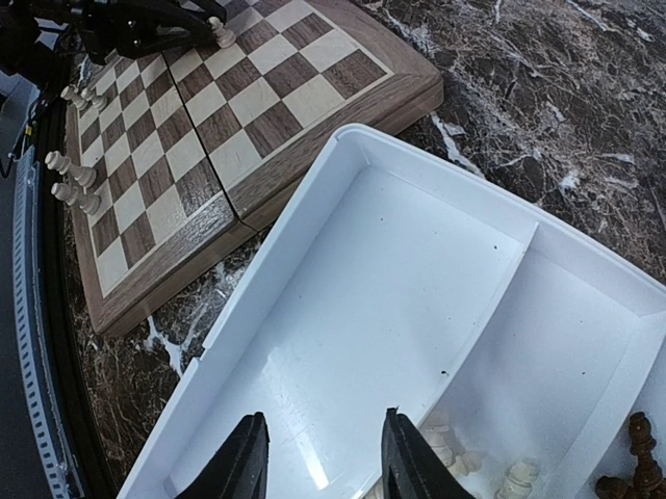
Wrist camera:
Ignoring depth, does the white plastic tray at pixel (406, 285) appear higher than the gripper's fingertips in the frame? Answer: yes
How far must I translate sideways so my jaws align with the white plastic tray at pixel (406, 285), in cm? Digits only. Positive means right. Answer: 4.2
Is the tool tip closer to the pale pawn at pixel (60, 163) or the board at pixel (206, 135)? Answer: board
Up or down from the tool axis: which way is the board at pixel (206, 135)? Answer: up
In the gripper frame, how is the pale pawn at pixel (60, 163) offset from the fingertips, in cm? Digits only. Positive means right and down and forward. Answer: -20.8, -5.3, 16.8
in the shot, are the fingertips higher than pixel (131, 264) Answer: no
